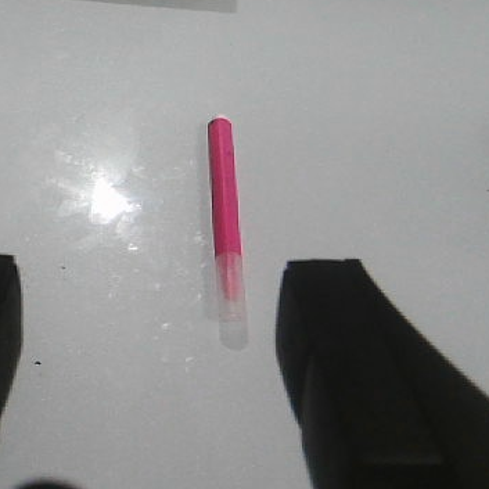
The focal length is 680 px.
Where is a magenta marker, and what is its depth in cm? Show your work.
Position in the image: (222, 154)
Opposite edges: (218, 117), (233, 320)
Size in the image = sqrt((233 - 218)^2 + (320 - 117)^2) = 204 px
True size: about 12.5 cm
Depth = focal length * true size / size in the image = 680 * 12.5 / 204 = 41.7 cm
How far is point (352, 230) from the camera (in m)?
0.400
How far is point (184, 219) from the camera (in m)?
0.406
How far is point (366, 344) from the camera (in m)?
0.091
